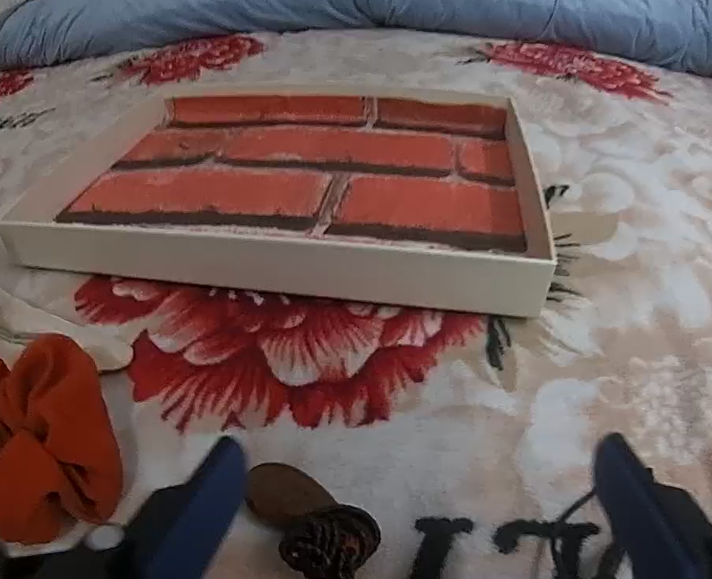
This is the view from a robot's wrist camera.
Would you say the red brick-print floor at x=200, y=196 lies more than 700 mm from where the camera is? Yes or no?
no
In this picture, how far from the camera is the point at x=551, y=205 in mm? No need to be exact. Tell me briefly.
Roughly 303 mm from the viewpoint.
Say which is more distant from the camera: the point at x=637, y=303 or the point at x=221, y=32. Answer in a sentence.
The point at x=221, y=32 lies farther out.
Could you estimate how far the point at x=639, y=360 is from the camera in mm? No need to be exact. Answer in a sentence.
The depth is 196 mm.
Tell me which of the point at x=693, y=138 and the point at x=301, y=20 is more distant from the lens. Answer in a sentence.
The point at x=301, y=20 is further away.
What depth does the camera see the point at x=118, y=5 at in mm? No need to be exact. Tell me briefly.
757 mm.
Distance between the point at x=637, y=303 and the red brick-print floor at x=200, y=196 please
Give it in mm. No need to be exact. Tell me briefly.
roughly 279 mm
